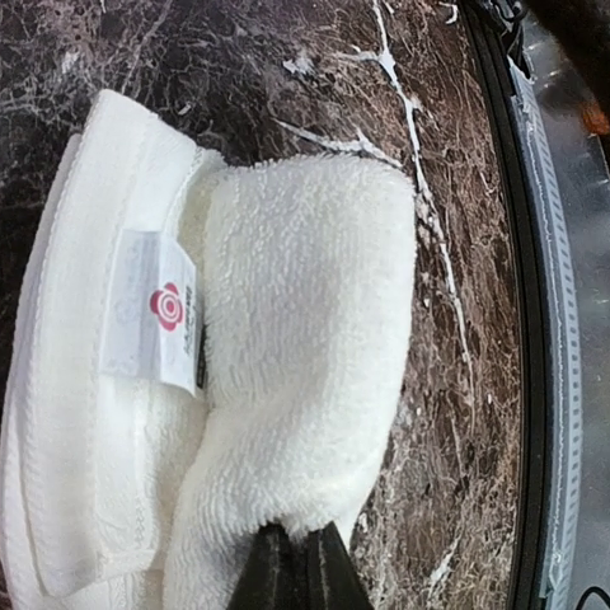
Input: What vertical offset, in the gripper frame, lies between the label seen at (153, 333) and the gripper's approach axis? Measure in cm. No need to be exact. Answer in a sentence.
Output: The up/down move of the end effector in its own frame that lines it up with the label seen at (153, 333) is 5 centimetres up.
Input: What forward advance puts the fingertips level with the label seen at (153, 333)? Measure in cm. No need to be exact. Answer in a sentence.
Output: The approach depth from the fingertips to the label seen at (153, 333) is about 1 centimetre.
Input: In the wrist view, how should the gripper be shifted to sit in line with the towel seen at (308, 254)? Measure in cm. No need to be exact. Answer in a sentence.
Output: The planar move that aligns the end effector with the towel seen at (308, 254) is 0 centimetres to the right and 6 centimetres up.
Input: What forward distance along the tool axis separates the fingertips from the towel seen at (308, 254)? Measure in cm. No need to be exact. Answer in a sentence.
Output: The axial distance from the jaws to the towel seen at (308, 254) is 3 centimetres.
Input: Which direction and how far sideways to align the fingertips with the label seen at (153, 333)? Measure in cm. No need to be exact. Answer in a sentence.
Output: Measured sideways from the fingers, the position of the label seen at (153, 333) is 3 centimetres to the left.
